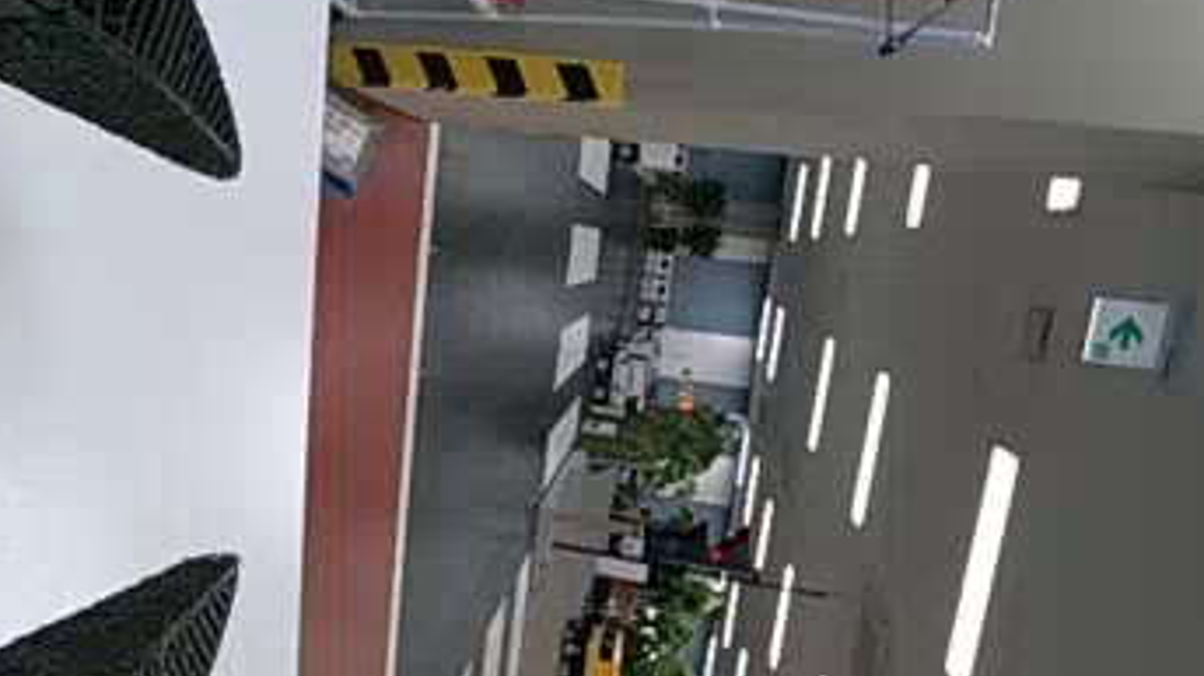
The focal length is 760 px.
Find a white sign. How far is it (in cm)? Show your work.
Position in the image: (1125, 334)
Edge pixels: (1122, 367), (1129, 301)
Size in the image = √((1129 - 1122)² + (367 - 301)²) = 66 px
Physical size ≈ 22.6 cm
Depth = focal length · physical size / size in the image = 760 · 22.6 / 66 = 260.2 cm
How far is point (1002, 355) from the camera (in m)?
3.939
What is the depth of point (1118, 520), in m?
2.731
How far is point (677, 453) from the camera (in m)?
9.049
